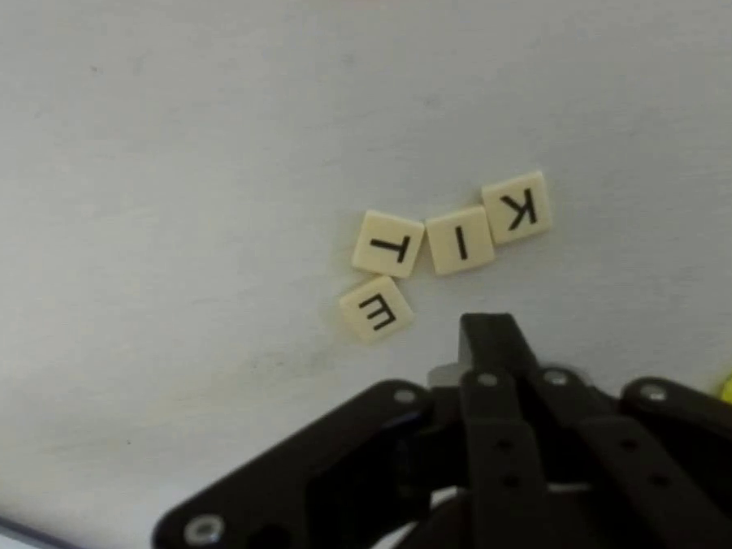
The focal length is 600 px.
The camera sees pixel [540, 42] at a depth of 16.4 cm.
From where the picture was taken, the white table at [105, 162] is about 17.3 cm away.
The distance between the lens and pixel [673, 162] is 18.0 cm.
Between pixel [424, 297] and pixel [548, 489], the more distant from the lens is pixel [424, 297].
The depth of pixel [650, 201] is 18.5 cm.
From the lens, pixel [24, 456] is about 21.7 cm away.
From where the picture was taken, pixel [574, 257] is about 19.2 cm away.
